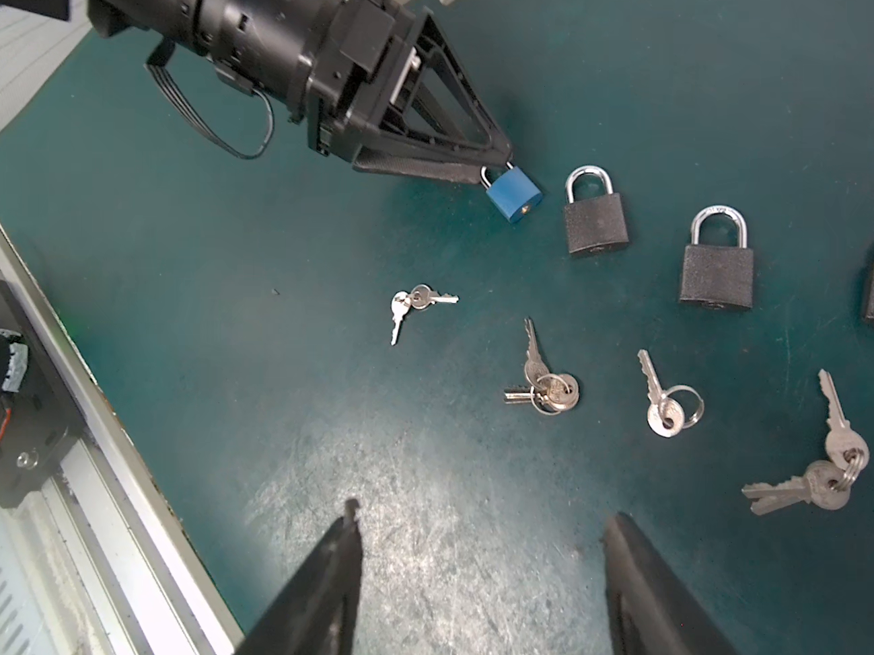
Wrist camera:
Gripper frame: the small blue padlock @ <513, 194>'s up/down offset from the tool axis? Measure in meters. No need to be exact.
up 0.01

Find the left/right offset of the small blue padlock @ <513, 194> relative to the tips of the gripper. Measure in meters. No need to be exact.
right 0.02

